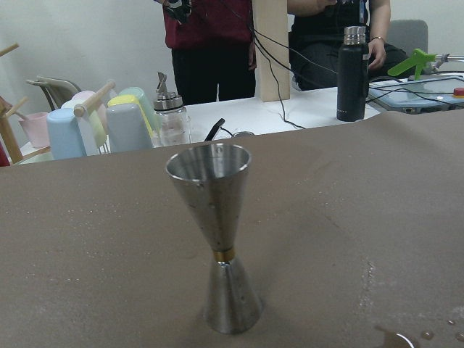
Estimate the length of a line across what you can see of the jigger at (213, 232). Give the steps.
Physical span ≈ 12.3 cm
Edge pixels: (207, 145), (221, 332)
Span in pixels = √((221 - 207)² + (332 - 145)²) = 188 px
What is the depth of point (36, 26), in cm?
204.4
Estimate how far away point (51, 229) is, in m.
0.354
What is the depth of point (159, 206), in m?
0.373
